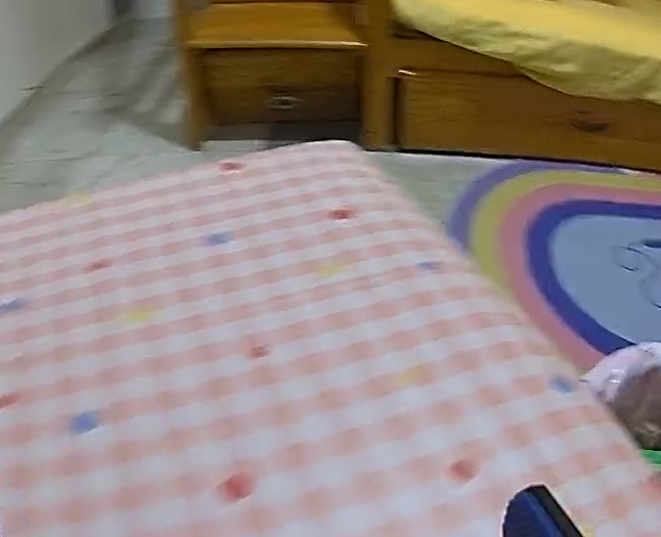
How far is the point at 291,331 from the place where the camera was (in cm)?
38.6

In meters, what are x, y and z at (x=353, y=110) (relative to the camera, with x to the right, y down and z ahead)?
(0.064, -0.402, 1.578)

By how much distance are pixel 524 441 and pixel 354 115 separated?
1.359 m

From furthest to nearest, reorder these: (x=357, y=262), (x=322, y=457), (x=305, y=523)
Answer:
(x=357, y=262) > (x=322, y=457) > (x=305, y=523)

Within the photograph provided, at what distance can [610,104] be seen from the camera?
54.53 inches

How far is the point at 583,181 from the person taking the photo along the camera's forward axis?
1.421 m

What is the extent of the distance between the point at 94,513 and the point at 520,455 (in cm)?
22.0

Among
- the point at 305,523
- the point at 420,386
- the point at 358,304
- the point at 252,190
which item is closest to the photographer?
the point at 305,523

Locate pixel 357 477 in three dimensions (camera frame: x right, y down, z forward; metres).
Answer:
(0.015, 0.102, 0.300)

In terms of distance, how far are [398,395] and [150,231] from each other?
0.244m

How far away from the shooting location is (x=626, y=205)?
134.1 cm

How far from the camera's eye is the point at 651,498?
0.289m

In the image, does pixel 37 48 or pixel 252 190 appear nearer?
pixel 252 190

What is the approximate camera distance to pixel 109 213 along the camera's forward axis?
1.657 feet

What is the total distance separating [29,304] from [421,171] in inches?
44.68

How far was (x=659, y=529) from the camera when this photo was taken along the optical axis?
0.272m

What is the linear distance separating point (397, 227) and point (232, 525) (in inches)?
10.81

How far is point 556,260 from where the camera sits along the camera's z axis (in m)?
1.165

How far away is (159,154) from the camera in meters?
1.518

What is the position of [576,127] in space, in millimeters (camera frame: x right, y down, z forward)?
(601, -348, 1427)

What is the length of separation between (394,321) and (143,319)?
6.34 inches

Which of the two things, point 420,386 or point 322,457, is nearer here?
point 322,457

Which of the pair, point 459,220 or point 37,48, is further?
point 37,48
